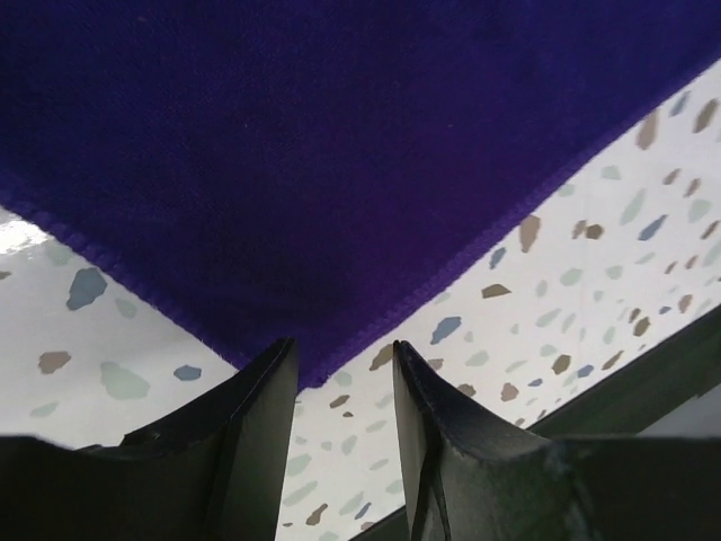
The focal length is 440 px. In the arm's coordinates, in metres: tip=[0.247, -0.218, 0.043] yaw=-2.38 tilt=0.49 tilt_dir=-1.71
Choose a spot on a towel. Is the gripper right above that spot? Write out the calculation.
Towel: pixel (339, 145)
Going straight down, the gripper lands at: (320, 306)
Error right in the picture ≈ 0.010 m
Error up in the picture ≈ 0.060 m
Picture right, in the arm's axes = (cos(yaw), sin(yaw)) = (cos(-2.38), sin(-2.38)) = (-0.724, -0.690)
Picture up, in the arm's axes = (-sin(yaw), cos(yaw)) = (0.690, -0.724)
Move = error right × picture right + error up × picture up = 0.010 × (-0.724, -0.690) + 0.060 × (0.690, -0.724) = (0.034, -0.050) m
Target = tip + move = (0.247, -0.218) + (0.034, -0.050) = (0.281, -0.268) m
Length of the move = √(0.034² + (-0.050)²) = 0.060 m
Lined up (within 0.02 m)? 0.060 ≥ 0.02, so no
